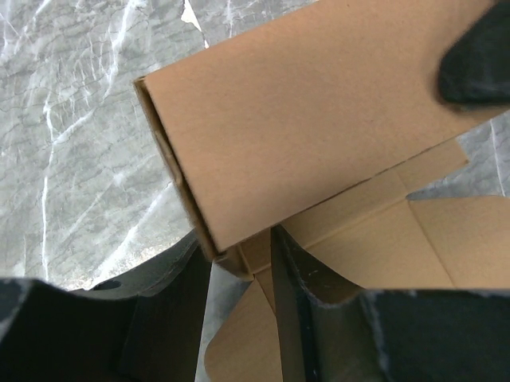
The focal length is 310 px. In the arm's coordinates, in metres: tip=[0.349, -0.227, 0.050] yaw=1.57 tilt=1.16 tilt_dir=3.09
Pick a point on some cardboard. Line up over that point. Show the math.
Cardboard: at (289, 113)
Going straight down, the gripper lands at: (241, 230)
Offset right in the image: about 0.009 m
Offset up in the image: about 0.024 m
Image right, in the arm's axes = (cos(yaw), sin(yaw)) = (cos(1.57), sin(1.57)) = (0.001, 1.000)
Image up, in the arm's axes = (-sin(yaw), cos(yaw)) = (-1.000, 0.001)
Move = offset right * image right + offset up * image up = 0.009 * (0.001, 1.000) + 0.024 * (-1.000, 0.001) = (-0.024, 0.009) m
New position = tip + move = (0.349, -0.227) + (-0.024, 0.009) = (0.325, -0.218) m
Length of the move = sqrt((-0.024)^2 + 0.009^2) = 0.026 m
Lined up already (within 0.02 m)? 0.026 >= 0.02, so no
